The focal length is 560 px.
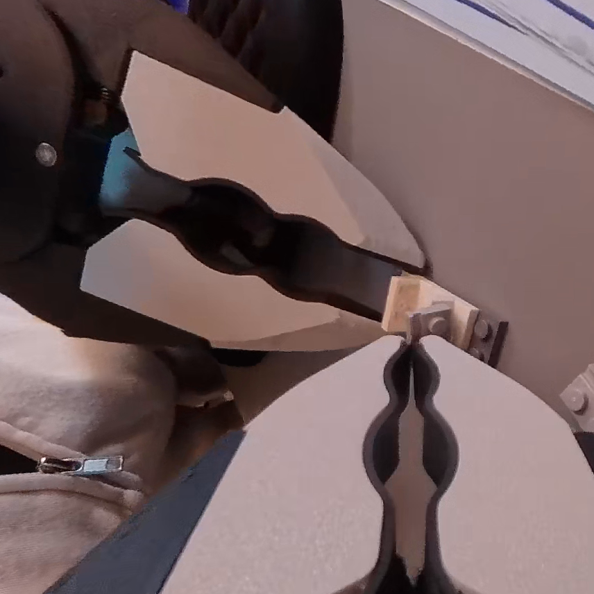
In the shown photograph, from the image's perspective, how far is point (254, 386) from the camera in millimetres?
293

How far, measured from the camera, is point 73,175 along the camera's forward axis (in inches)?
7.13

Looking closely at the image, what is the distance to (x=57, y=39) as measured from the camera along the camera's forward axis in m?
0.170

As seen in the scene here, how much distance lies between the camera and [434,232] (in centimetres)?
16.2

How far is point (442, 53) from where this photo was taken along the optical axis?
0.159 metres

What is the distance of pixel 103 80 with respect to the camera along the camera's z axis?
0.172 metres

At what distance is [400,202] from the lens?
0.178 metres

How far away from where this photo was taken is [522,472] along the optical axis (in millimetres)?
79
